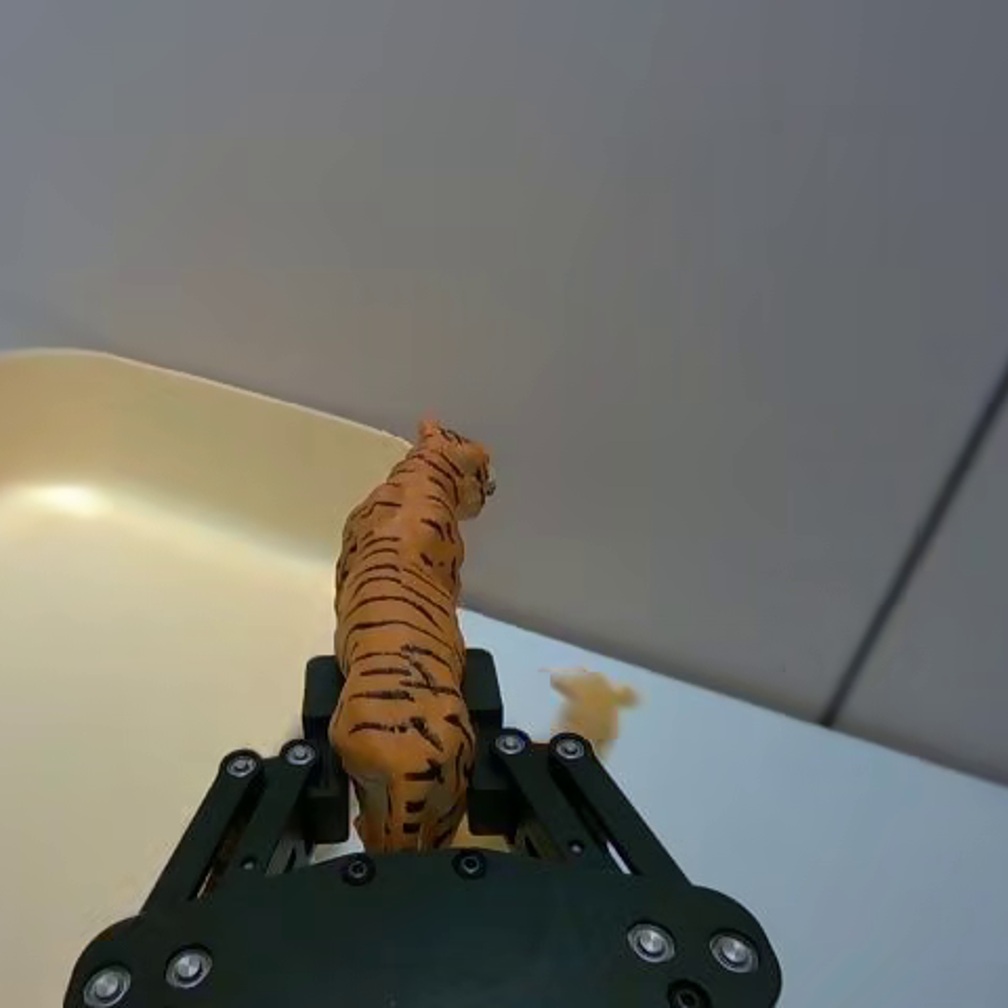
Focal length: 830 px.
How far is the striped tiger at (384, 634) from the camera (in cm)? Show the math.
Actual size: about 2.5 cm
Edges: (335, 630), (463, 641)
Apparent size = sqrt((463 - 335)^2 + (641 - 630)^2) = 128 px
Depth = focal length * actual size / apparent size = 830 * 2.5 / 128 = 16.2 cm
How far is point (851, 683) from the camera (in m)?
0.36
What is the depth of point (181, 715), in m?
0.33
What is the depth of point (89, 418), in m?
0.42
